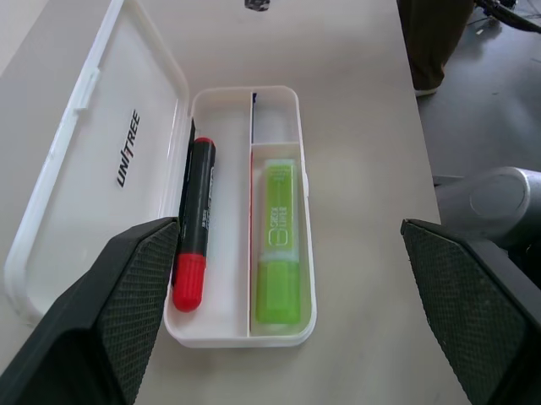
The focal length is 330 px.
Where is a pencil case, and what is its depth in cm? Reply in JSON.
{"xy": [240, 325], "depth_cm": 19.2}
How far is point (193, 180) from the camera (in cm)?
22.7
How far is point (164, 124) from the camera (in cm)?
23.4
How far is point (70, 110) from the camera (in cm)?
14.2
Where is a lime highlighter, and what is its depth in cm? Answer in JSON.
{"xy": [277, 245], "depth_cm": 21.0}
